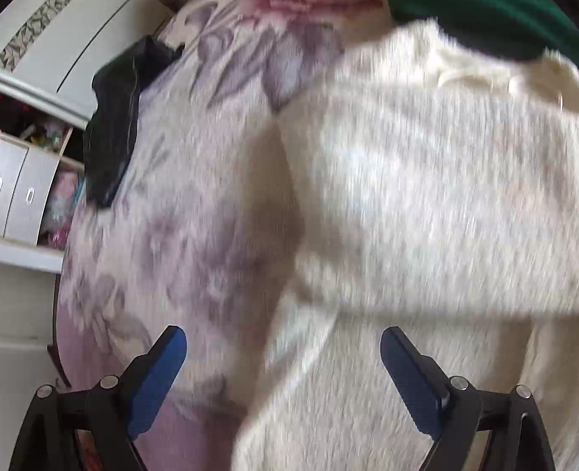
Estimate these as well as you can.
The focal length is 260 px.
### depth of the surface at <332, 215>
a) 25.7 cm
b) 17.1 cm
b

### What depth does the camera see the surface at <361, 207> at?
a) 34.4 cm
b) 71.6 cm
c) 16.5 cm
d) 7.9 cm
c

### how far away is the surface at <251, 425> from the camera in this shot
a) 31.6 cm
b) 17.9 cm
b

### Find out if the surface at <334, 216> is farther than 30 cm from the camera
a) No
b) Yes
a

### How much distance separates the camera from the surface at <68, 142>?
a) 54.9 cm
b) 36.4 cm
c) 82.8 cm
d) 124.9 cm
c

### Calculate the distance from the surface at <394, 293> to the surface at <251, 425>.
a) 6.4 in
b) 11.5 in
a

